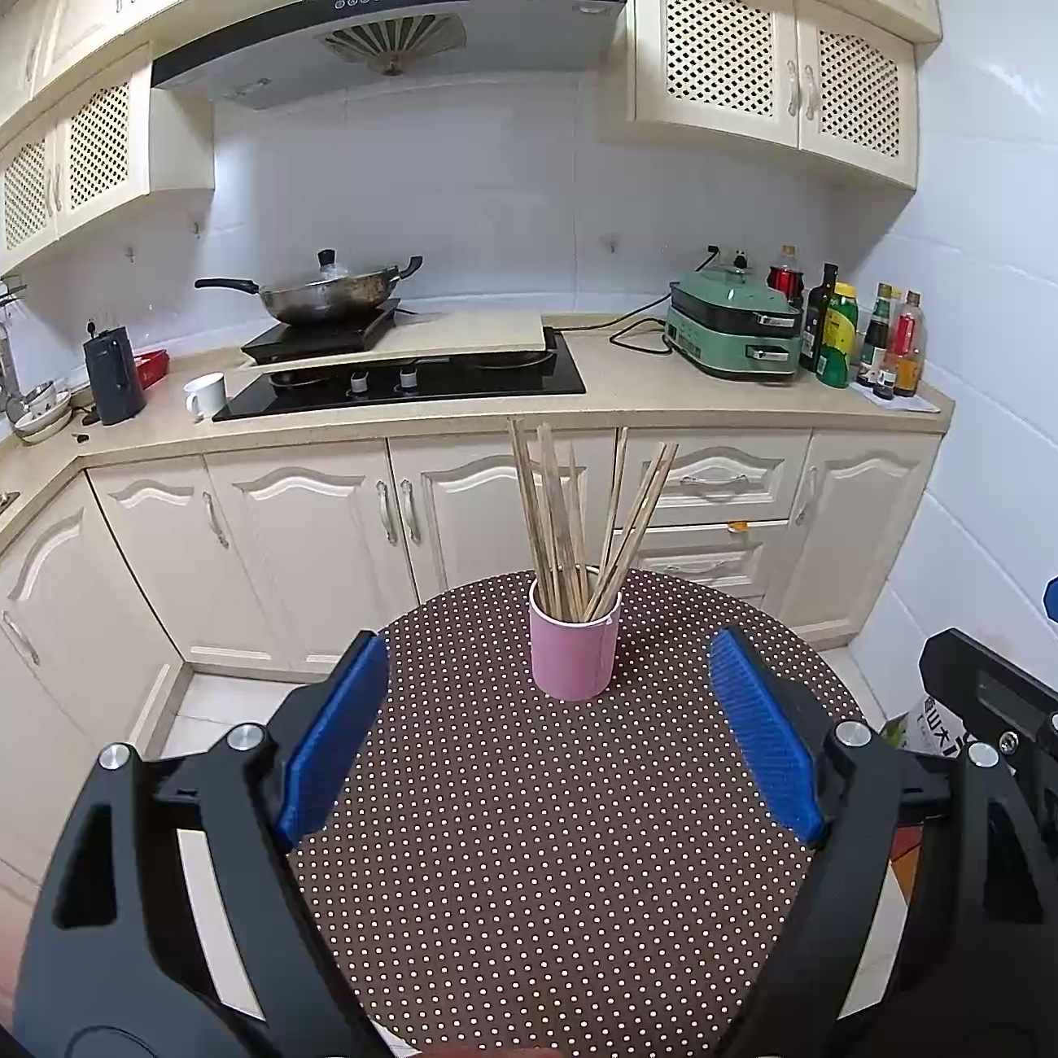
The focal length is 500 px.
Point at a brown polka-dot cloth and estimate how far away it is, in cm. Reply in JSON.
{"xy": [526, 868], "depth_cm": 31.4}
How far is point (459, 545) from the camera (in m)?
0.98
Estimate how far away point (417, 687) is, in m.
0.47
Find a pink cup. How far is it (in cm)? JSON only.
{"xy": [570, 655], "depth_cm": 42.2}
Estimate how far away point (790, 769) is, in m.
0.07
